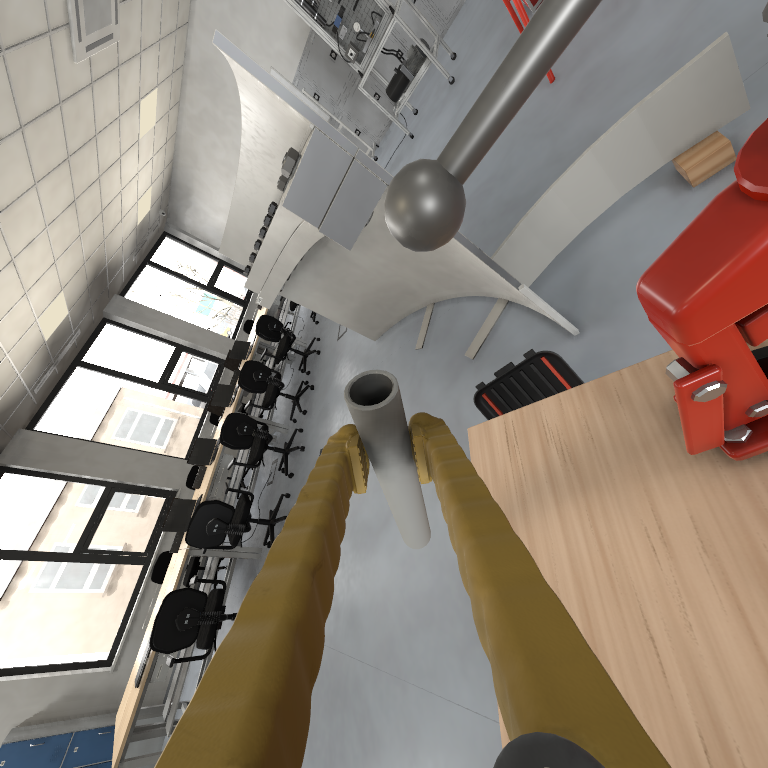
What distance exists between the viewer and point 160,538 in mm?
5333

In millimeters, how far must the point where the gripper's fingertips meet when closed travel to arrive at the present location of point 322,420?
3256

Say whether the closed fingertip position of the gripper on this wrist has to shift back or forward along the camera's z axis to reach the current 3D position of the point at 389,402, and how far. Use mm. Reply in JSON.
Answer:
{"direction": "back", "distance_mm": 54}

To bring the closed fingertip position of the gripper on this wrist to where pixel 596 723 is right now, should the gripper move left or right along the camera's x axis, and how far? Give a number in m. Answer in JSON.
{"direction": "right", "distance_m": 0.029}

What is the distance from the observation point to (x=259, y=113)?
3.448 ft

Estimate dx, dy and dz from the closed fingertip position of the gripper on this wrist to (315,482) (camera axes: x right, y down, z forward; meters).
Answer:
(-0.038, 0.003, -0.074)

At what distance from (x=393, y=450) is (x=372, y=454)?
16 millimetres

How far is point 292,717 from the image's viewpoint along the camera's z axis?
66mm

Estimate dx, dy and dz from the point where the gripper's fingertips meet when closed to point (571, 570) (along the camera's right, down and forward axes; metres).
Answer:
(0.201, 0.156, 0.104)

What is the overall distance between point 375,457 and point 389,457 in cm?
1.0

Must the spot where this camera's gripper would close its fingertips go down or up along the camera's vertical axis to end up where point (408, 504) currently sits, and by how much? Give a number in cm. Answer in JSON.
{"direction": "down", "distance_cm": 5.7}

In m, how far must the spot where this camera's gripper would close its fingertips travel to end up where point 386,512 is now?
1.88

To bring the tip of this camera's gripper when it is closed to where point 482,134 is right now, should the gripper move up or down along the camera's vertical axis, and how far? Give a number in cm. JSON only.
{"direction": "up", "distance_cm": 12.9}

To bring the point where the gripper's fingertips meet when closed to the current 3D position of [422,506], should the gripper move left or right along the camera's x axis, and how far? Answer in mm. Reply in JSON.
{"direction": "right", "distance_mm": 33}

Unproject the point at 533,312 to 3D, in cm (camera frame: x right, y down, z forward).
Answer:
(74.7, -35.7, 152.7)

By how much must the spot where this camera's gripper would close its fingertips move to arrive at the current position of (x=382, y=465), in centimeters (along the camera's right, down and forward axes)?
(-0.5, 1.1, -1.2)

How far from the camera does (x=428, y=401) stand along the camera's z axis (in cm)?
197.1

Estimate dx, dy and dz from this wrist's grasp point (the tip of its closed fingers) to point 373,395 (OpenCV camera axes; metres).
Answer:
(-0.011, -0.039, -0.021)

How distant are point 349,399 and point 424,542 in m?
0.24

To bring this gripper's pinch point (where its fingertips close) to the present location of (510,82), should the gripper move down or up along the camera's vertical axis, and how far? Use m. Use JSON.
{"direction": "up", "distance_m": 0.138}
